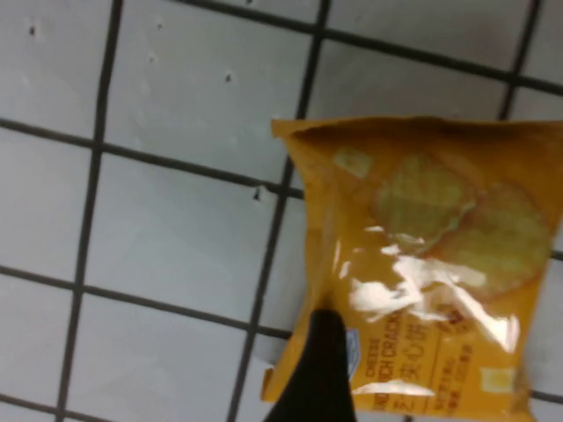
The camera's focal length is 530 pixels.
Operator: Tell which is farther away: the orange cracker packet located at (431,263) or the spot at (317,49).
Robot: spot at (317,49)
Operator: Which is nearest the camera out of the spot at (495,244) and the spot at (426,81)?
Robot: spot at (495,244)
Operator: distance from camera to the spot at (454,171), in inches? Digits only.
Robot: 4
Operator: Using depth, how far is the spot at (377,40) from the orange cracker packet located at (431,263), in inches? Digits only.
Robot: 2
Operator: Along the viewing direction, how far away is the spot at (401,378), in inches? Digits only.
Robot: 5
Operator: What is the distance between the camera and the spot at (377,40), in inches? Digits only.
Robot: 5
